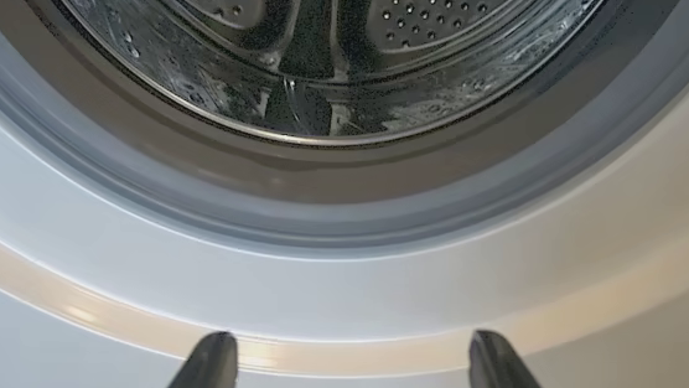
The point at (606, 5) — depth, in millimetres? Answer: 275 millimetres
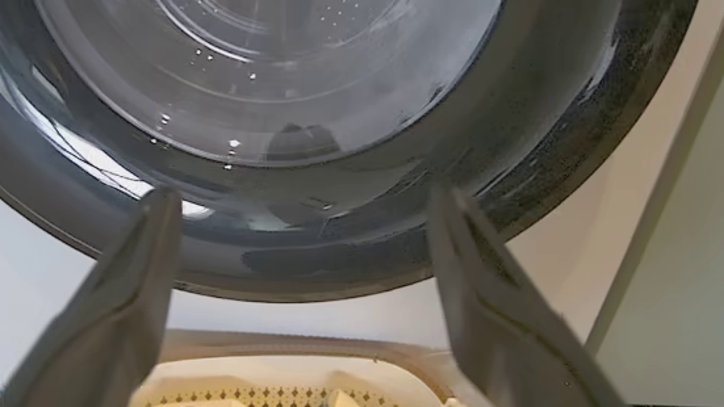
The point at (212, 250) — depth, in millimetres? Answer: 470 millimetres
